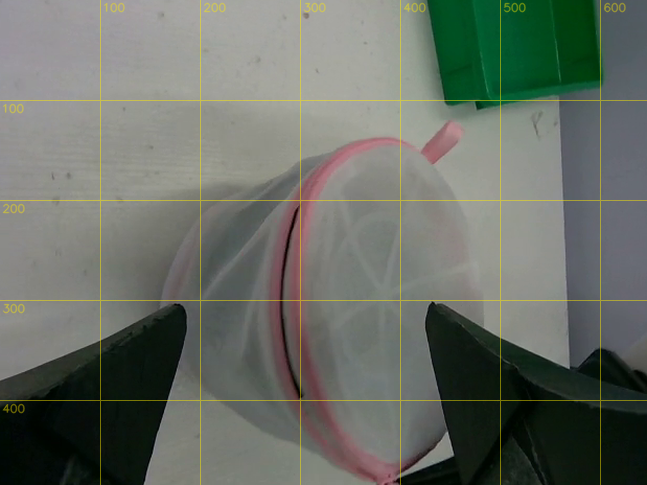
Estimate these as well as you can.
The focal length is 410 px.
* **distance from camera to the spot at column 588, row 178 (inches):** 27.3
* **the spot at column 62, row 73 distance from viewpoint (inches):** 9.6
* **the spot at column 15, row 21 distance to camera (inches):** 9.1
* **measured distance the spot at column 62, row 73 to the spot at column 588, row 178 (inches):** 30.2
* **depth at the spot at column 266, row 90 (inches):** 12.9
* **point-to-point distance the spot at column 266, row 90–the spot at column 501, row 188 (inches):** 14.8
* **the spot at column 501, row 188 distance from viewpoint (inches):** 22.0
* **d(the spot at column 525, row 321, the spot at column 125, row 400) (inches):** 24.3
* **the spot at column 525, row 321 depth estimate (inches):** 23.7
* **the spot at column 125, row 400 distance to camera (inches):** 4.0
